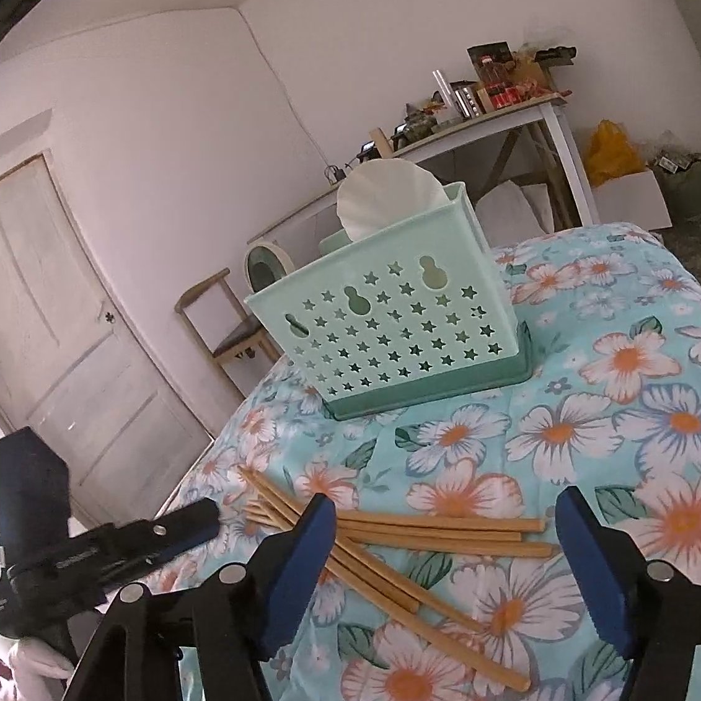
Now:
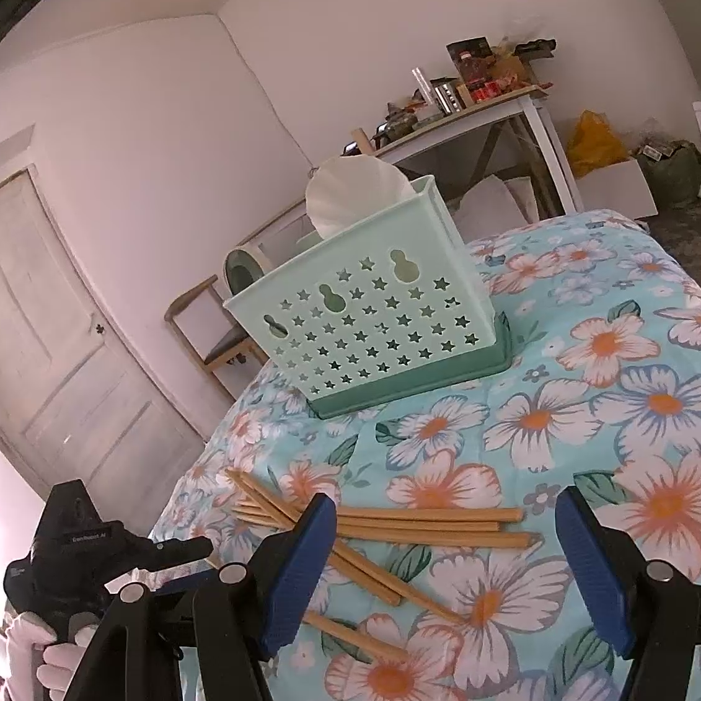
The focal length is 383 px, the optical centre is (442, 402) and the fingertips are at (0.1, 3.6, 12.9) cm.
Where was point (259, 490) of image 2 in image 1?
[273, 490]
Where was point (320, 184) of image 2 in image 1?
[352, 187]
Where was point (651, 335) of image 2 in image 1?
[672, 353]
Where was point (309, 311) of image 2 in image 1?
[333, 312]
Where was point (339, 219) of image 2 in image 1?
[369, 222]
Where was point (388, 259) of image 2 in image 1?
[417, 265]
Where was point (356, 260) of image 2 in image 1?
[384, 264]
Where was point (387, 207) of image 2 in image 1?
[419, 213]
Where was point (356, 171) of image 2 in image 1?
[390, 176]
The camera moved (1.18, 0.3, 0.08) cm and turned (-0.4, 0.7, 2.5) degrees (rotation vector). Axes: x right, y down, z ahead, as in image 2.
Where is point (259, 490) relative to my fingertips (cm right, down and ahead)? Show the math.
Match in image 1: (273, 490)
Lens distortion: too large to triangulate
Estimated depth ~ 27.2 cm
Right of the camera ~ -14.4 cm
Down from the camera ~ 7.0 cm
From the fingertips = (right, down, depth) - fingertips = (-14.4, 7.0, 27.2) - (0.1, 3.6, 12.9) = (-14.5, 3.4, 14.3) cm
If I closed now, would that point be between the fingertips? no
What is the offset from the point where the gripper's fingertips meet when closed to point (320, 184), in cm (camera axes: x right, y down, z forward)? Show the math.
Match in image 1: (352, 187)
Lens distortion: too large to triangulate
Estimated depth ~ 18.5 cm
Right of the camera ~ -7.0 cm
Down from the camera ~ -12.4 cm
From the fingertips = (right, down, depth) - fingertips = (-7.0, -12.4, 18.5) - (0.1, 3.6, 12.9) = (-7.1, -16.0, 5.6) cm
If I closed now, would that point be between the fingertips? no
